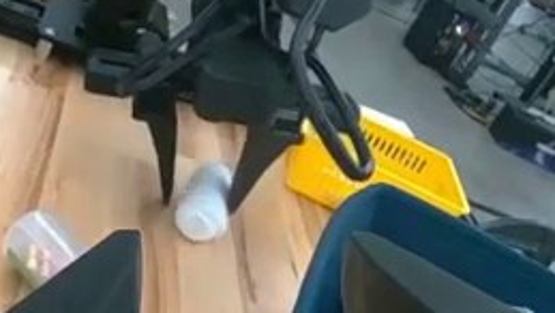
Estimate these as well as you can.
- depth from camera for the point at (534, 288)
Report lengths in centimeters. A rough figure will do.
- 35 centimeters
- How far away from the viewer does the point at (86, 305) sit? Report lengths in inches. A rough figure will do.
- 3 inches
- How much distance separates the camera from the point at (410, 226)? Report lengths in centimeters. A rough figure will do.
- 34 centimeters
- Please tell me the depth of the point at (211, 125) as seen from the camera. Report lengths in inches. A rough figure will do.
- 25 inches
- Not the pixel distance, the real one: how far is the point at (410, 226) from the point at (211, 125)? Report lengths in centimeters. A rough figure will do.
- 31 centimeters
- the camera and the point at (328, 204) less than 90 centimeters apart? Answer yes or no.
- Yes
